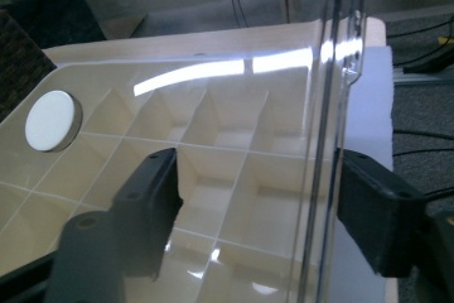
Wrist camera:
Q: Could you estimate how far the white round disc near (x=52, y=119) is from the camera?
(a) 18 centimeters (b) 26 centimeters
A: (b)
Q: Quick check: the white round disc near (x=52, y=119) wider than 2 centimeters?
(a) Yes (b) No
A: (a)
